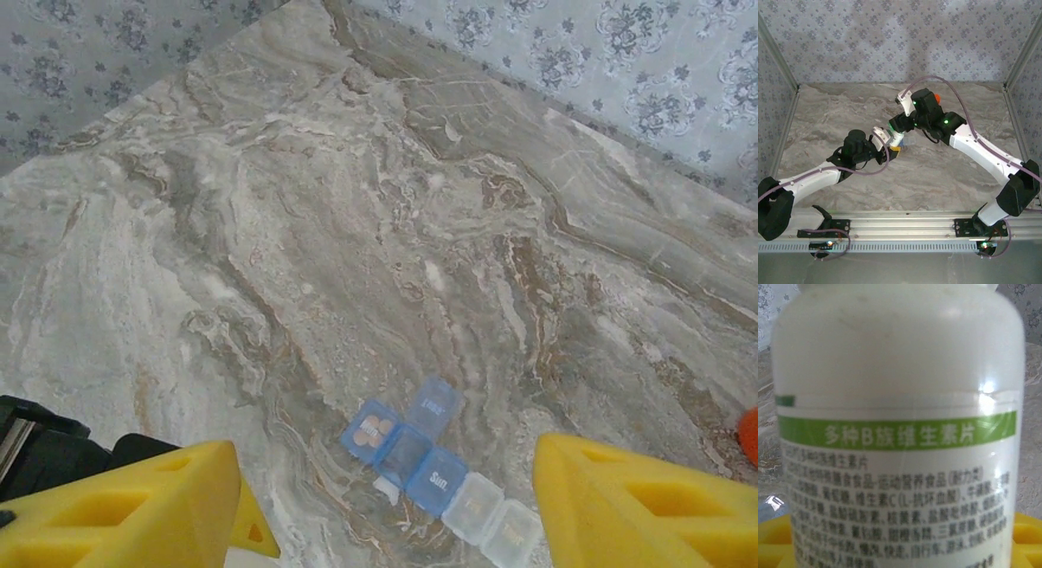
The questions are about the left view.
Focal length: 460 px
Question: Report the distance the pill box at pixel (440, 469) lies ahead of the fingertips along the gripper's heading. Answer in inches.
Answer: That'd be 6.3 inches.

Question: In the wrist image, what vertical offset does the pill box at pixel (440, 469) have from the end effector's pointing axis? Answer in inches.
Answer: You need 6.9 inches down.

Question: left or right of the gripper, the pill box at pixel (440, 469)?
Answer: Right.

